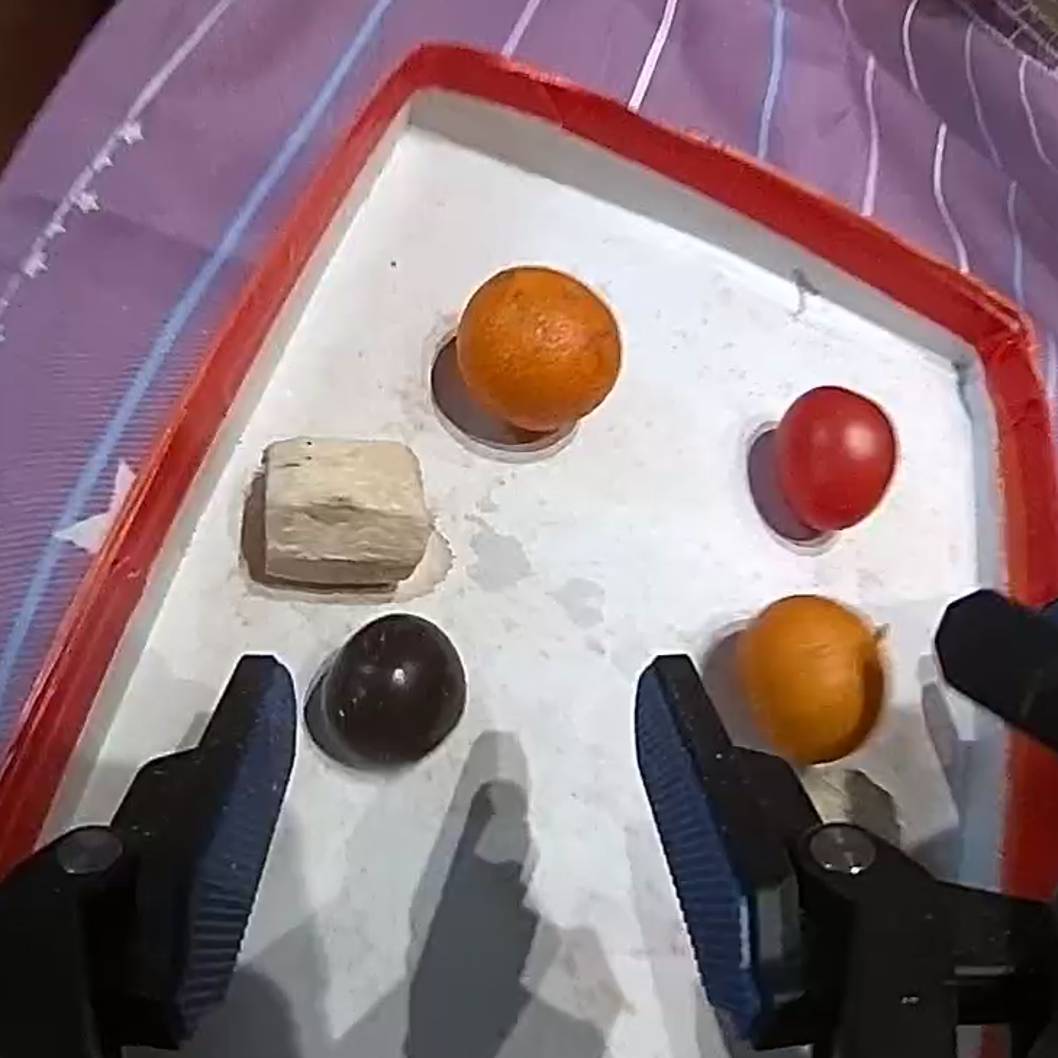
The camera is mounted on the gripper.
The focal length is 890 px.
true width of the dark brown round fruit seen at (394, 683): 3 cm.
nearer to lens (the smaller orange fruit seen at (805, 657) / the red round tomato-like fruit seen at (836, 447)): The smaller orange fruit.
